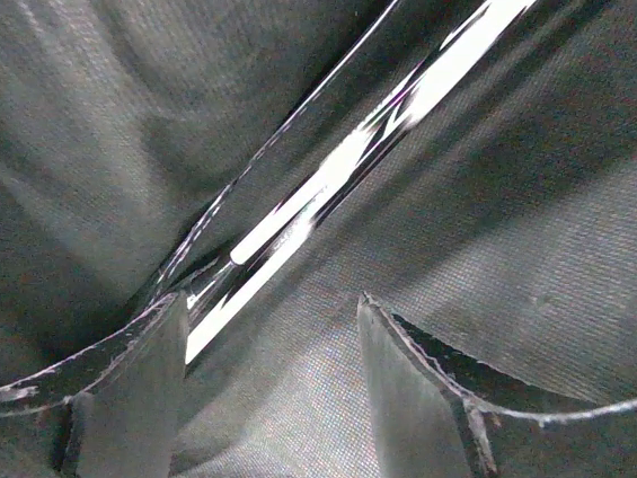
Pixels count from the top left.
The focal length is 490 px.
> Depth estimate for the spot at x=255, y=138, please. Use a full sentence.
From where the picture was taken, the spot at x=255, y=138 is about 16.2 cm away.
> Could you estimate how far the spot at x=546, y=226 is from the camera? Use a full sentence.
From the look of it, the spot at x=546, y=226 is 16.9 cm from the camera.
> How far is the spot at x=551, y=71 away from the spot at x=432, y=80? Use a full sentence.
The segment joining the spot at x=551, y=71 and the spot at x=432, y=80 has a length of 3.8 cm.
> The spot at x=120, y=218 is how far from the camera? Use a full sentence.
The range from the camera to the spot at x=120, y=218 is 16.1 cm.
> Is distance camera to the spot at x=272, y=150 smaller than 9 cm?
nope
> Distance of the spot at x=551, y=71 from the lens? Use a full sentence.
Relative to the camera, the spot at x=551, y=71 sits at a depth of 16.4 cm.
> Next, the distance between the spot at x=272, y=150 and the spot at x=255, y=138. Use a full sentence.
Measured point to point, the spot at x=272, y=150 and the spot at x=255, y=138 are 1.0 cm apart.
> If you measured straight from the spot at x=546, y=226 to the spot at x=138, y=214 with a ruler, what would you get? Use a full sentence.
The distance of the spot at x=546, y=226 from the spot at x=138, y=214 is about 13.8 cm.
